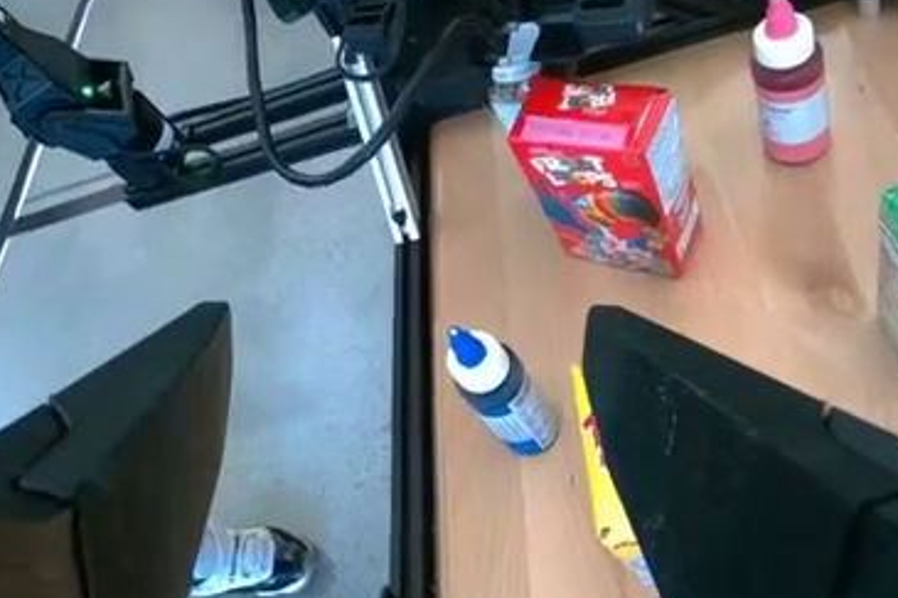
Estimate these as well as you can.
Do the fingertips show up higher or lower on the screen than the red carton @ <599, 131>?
lower
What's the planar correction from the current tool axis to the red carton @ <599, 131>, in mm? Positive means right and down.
115, 49
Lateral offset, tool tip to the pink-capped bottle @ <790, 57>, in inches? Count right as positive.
8.6
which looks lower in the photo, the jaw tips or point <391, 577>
point <391, 577>
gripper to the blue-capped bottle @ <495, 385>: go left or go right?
right
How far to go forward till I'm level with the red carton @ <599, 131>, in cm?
28.4
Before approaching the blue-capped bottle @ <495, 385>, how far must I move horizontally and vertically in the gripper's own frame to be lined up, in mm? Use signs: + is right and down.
63, 161
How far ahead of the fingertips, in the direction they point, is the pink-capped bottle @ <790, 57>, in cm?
31.1
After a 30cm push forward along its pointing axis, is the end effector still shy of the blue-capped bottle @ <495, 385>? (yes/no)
no
